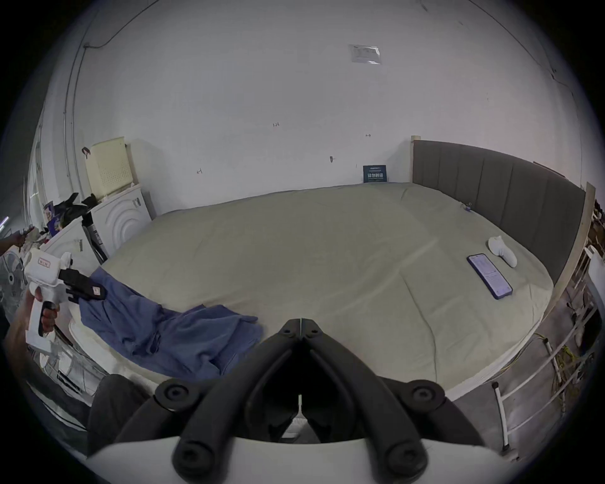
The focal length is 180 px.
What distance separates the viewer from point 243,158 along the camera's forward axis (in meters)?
1.128

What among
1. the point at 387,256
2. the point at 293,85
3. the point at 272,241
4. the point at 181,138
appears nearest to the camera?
the point at 387,256

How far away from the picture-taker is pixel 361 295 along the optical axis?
34.6cm

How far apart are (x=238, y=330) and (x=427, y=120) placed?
5.284 feet

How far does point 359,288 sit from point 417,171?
106.2cm

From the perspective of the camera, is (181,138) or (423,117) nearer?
(423,117)

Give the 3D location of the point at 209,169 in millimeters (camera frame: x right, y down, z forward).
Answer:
(-697, -550, 1155)

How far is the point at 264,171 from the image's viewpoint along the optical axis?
1.174m

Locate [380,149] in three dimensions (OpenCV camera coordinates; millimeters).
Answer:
(543, -650, 1072)

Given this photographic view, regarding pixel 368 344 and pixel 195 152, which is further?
pixel 195 152

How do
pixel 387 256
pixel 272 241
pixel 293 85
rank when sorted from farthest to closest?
pixel 293 85, pixel 272 241, pixel 387 256

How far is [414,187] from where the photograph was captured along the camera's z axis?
0.915 metres

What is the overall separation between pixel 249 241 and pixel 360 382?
58.9 cm

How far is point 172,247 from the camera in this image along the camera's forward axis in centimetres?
64.2

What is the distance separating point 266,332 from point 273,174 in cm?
110.2

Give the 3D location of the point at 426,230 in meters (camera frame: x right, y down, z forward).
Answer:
(0.414, -0.041, 0.508)

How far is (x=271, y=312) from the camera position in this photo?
33.6 centimetres

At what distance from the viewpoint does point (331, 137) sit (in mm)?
1053

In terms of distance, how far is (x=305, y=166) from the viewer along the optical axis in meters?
1.154

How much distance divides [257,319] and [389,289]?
0.910ft

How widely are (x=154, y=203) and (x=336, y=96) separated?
1.744 metres

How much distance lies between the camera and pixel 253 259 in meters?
0.499
